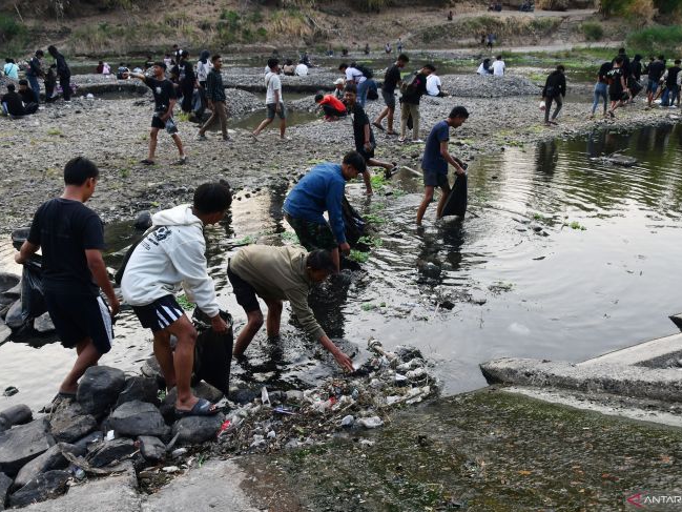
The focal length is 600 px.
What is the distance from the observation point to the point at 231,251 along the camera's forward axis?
924 centimetres

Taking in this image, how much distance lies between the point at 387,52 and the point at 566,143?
3372 centimetres

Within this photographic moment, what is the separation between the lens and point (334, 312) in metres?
7.39

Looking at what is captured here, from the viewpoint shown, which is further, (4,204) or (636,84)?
(636,84)

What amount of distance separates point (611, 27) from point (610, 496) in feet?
194

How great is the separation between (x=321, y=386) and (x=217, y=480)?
1625 mm

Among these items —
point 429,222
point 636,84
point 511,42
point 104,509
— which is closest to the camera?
point 104,509

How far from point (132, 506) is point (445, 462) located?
220cm

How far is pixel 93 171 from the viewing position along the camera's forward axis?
492 centimetres

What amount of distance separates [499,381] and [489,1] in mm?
64909

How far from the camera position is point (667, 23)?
56949 mm

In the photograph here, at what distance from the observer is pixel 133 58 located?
4329 cm

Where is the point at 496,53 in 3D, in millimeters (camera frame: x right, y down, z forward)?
(12250, -15985, 47672)

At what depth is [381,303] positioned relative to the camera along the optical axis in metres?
7.56

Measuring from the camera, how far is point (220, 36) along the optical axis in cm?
4970

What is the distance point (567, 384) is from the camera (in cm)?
557

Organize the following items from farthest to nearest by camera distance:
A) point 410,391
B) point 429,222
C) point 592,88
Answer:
point 592,88 → point 429,222 → point 410,391

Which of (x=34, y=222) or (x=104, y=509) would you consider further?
(x=34, y=222)

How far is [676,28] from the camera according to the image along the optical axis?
152 feet

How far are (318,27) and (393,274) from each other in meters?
49.1

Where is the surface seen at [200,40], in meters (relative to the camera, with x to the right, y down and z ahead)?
(-11.50, -17.58, 48.92)

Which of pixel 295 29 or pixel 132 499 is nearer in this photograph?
pixel 132 499

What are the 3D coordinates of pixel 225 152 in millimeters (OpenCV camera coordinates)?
(-2815, -2506, 14599)
